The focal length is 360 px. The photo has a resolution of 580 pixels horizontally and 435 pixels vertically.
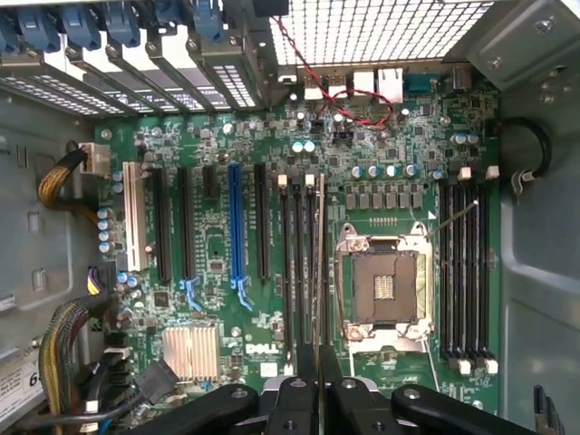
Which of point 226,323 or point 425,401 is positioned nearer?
point 425,401

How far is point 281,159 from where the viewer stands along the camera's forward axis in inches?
11.32

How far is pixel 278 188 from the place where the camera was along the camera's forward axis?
288 millimetres

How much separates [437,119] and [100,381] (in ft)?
1.095

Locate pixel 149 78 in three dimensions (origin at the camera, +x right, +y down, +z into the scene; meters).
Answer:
(-0.083, -0.085, 0.210)

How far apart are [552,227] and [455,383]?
5.80 inches

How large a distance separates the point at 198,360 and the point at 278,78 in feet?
0.758

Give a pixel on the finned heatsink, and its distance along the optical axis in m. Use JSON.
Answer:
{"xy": [190, 352], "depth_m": 0.293}

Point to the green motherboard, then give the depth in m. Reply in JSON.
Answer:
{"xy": [389, 137], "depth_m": 0.282}

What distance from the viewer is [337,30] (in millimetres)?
196

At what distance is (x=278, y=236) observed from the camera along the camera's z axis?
0.956 ft

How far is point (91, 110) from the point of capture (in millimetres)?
269

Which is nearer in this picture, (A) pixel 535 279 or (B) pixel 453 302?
(A) pixel 535 279

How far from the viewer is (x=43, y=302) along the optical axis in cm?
24.3

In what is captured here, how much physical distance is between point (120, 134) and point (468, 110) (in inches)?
11.05

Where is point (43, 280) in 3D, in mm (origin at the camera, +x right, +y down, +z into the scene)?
(-168, 40, 241)

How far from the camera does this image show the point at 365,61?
24.4cm

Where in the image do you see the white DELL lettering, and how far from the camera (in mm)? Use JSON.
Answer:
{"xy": [263, 347], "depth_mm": 296}

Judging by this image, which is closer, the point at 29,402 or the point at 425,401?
the point at 425,401

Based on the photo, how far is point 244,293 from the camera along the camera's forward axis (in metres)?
0.283
